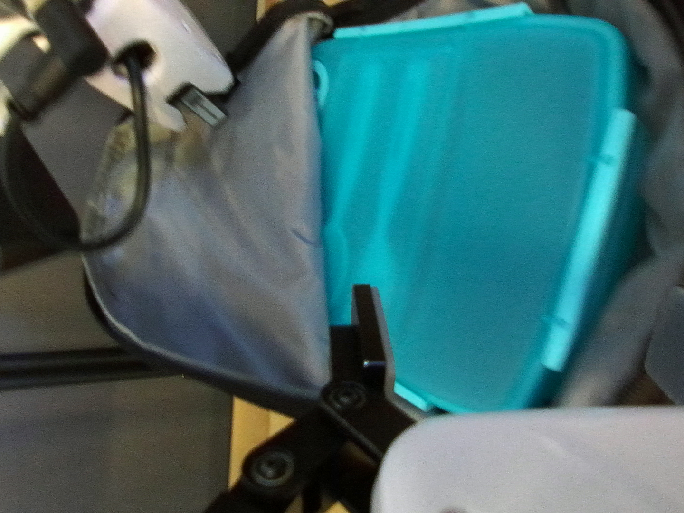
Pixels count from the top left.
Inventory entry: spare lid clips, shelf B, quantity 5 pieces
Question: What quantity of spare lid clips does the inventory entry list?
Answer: The entry lists 5 pieces.

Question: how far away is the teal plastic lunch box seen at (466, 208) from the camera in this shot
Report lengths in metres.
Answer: 0.240

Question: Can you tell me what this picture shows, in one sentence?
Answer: A teal plastic box with lighter clips lies in an open grey fabric bag, with black and white gripper parts in front of it and a black cable at the upper left.

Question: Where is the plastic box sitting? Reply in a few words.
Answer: Inside an open grey fabric bag

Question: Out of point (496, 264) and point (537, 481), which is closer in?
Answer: point (537, 481)

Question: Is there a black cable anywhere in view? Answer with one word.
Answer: Yes

